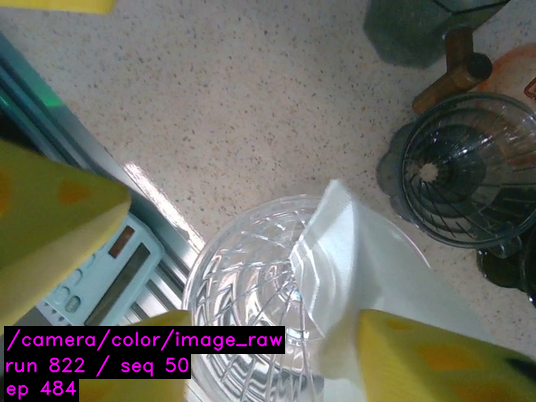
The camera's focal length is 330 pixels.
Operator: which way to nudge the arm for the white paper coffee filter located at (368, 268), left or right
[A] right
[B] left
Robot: [A]
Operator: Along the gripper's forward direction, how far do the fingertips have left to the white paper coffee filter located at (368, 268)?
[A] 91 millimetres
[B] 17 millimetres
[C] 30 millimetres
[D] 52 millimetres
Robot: [C]
